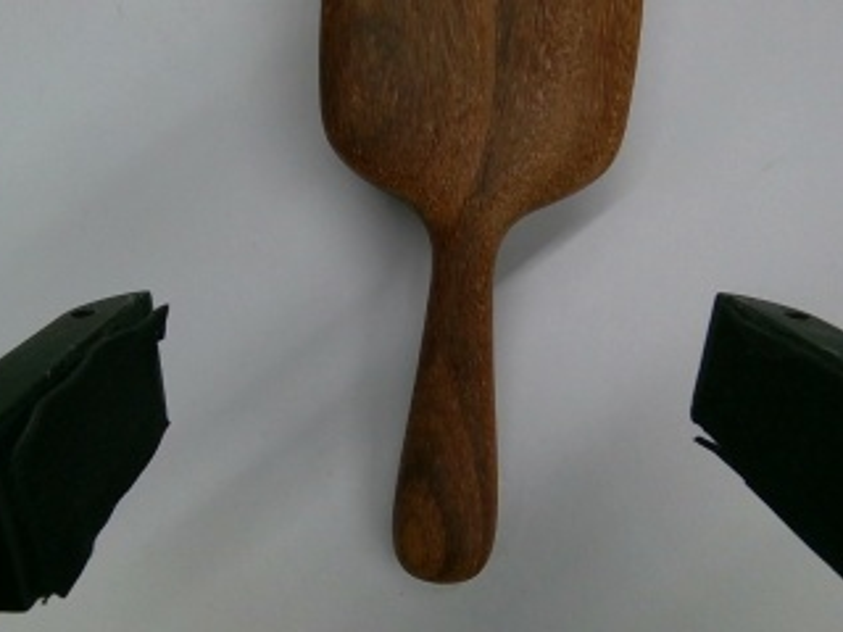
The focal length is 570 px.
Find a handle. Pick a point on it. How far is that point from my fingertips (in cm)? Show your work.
Where the fingertips would meet: at (443, 326), depth ≈ 11.2 cm
Handle: at (443, 509), depth ≈ 16.1 cm
Ahead = object depth - fingertip depth = 16.1 - 11.2 = 4.9 cm
Right of the fingertips ≈ 0.5 cm
Down from the fingertips ≈ 5.3 cm
Distance = √(ahead² + right² + down²) = √(4.9² + 0.5² + 5.3²) = 7.2 cm
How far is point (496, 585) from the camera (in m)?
0.183
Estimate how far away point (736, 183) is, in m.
0.183
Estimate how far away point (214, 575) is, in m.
0.181
